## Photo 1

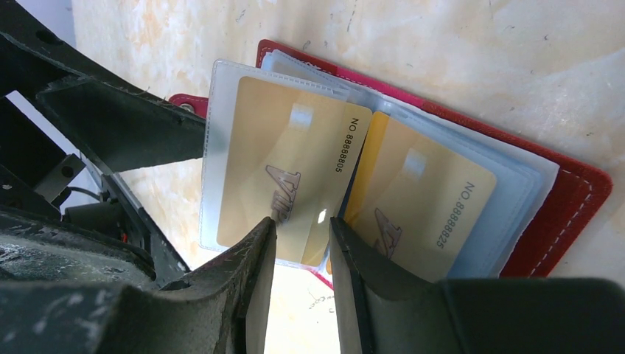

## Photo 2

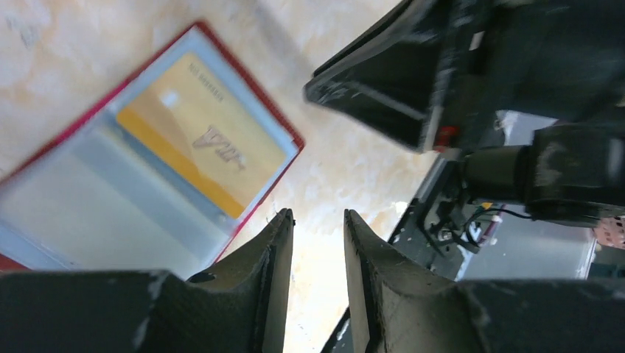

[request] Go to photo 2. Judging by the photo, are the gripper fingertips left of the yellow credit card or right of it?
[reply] right
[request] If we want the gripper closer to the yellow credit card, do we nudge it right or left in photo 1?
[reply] right
